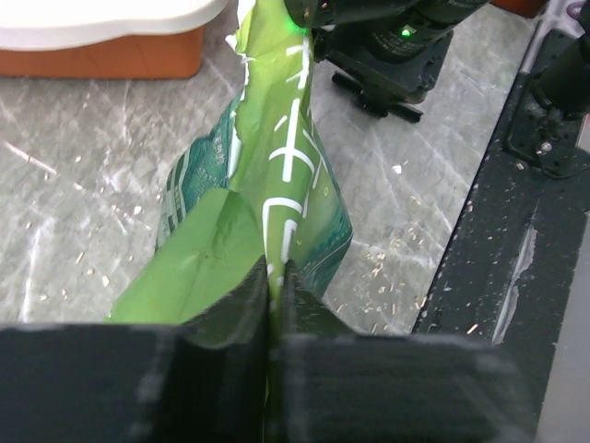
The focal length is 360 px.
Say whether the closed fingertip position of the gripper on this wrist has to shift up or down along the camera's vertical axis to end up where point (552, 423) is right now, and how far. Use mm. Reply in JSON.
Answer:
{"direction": "down", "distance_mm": 143}

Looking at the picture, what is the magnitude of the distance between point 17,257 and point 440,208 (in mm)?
369

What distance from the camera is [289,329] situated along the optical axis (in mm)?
77

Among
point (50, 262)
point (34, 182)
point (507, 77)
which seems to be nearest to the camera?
point (50, 262)

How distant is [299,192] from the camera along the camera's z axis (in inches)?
5.01

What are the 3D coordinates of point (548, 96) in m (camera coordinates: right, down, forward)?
(0.274, -0.137, 0.384)

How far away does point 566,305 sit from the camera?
322mm

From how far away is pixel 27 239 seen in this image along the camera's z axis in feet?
0.96

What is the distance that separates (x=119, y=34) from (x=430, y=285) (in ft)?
1.03

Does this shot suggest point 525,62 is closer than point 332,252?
No

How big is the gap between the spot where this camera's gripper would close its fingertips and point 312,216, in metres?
0.03

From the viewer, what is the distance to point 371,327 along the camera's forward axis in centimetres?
30.0

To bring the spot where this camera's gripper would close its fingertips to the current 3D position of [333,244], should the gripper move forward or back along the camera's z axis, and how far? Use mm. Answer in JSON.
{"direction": "forward", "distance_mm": 20}

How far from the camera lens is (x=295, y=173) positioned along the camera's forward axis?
12.9 centimetres

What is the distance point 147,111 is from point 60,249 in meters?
0.15

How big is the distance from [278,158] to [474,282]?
265 mm

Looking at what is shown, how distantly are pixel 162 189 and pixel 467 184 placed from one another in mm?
292

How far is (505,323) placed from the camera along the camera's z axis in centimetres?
31.0

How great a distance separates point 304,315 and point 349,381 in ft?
0.19

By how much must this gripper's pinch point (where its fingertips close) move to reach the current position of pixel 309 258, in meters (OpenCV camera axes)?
(0.013, -0.002, 0.008)

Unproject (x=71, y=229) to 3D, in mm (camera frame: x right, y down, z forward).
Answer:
(-186, 5, 299)

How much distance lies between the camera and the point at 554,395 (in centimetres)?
29.5

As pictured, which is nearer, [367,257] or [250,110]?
[250,110]

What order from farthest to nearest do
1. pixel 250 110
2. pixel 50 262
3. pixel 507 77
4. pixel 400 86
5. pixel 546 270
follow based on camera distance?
1. pixel 507 77
2. pixel 546 270
3. pixel 50 262
4. pixel 400 86
5. pixel 250 110

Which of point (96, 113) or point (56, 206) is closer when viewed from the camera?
point (56, 206)

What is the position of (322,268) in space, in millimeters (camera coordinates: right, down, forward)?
(13, 21, 171)

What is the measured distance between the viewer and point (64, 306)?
0.28 m
